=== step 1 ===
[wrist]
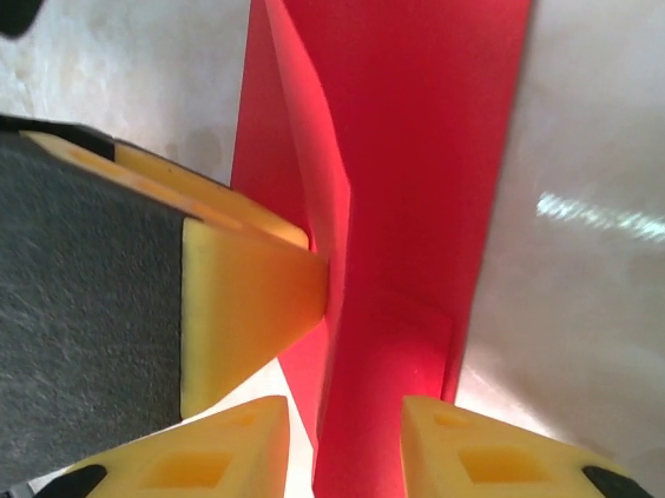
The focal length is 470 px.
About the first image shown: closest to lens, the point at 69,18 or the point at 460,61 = The point at 460,61
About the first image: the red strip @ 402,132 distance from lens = 0.111 metres
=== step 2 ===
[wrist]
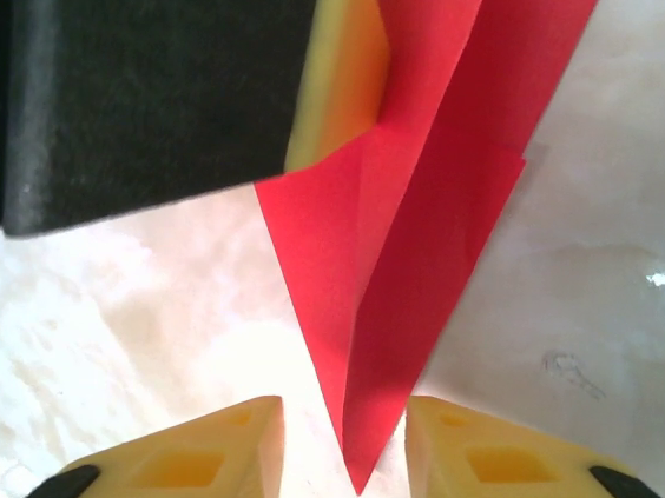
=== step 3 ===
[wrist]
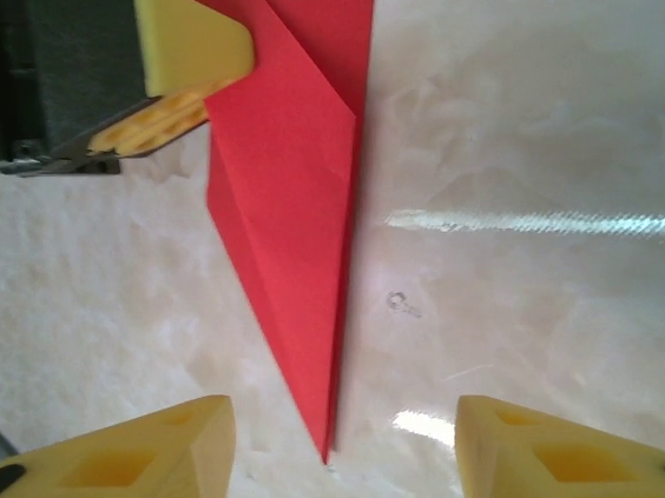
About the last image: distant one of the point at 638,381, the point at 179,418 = The point at 638,381
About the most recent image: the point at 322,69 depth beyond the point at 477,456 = 0.090 metres
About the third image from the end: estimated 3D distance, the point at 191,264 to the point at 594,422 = 0.082 metres
